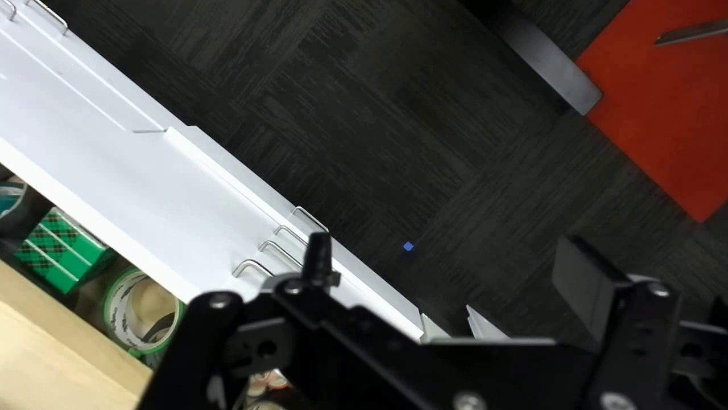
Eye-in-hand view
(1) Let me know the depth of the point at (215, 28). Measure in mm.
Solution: 1138
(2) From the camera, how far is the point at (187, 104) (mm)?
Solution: 1178
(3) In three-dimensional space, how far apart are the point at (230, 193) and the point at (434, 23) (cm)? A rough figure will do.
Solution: 70
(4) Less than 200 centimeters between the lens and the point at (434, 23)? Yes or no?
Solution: yes
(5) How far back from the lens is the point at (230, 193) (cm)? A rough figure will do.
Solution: 91
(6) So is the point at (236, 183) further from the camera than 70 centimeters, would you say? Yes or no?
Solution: yes
